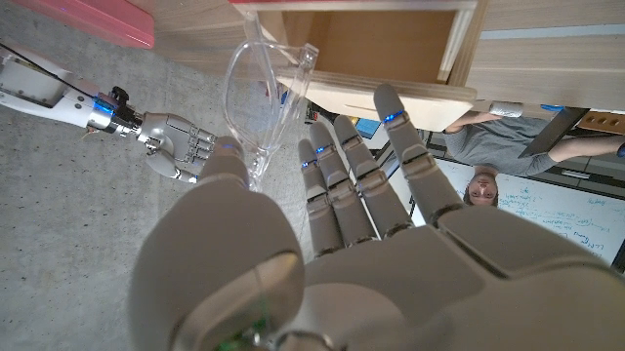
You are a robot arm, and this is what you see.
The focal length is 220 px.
If I'm looking through this camera, how far away is point (219,84)? 1018 mm
Based on this photo, what's the distance between point (104,31) and point (69,290)? 851 mm
Distance between point (122,118) and point (478,115) please 1443 mm
what depth is point (530,190) at 1538 mm
Give the depth of point (478,115) relative to the camera. 1139 mm
Point (497,121) or point (69,290), which one's closer? point (69,290)
Camera distance of point (122,118)? 394 mm
